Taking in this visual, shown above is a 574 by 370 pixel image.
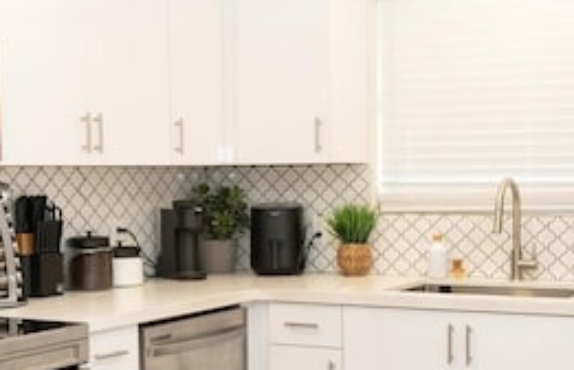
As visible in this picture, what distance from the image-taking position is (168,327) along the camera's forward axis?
359cm

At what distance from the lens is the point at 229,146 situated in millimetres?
4379

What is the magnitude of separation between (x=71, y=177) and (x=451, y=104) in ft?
4.81

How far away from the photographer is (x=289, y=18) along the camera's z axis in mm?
4267

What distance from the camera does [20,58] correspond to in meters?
3.49

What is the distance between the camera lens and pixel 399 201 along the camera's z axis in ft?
14.8

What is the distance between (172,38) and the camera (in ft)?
13.6

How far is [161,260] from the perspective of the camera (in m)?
4.47

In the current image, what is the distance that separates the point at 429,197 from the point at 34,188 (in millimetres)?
1503

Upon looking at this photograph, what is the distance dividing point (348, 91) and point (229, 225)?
2.42 ft

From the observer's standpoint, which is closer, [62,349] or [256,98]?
[62,349]

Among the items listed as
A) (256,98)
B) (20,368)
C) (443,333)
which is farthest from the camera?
(256,98)

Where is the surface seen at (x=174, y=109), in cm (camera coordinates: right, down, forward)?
(-40, -27, 415)

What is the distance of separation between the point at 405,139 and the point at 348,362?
3.48 feet

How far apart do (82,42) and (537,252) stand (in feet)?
5.87

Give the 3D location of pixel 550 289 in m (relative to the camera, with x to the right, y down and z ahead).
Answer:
(0.95, 0.37, 3.96)

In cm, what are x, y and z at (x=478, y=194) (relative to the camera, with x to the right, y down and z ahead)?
(74, 4, 433)

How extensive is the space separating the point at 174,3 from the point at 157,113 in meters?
0.41

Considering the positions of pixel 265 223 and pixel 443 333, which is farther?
pixel 265 223

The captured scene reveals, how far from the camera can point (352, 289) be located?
12.8 feet

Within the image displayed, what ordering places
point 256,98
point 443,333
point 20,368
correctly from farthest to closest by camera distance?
point 256,98 > point 443,333 > point 20,368

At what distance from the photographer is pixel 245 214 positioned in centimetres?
466

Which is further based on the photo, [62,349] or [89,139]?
[89,139]
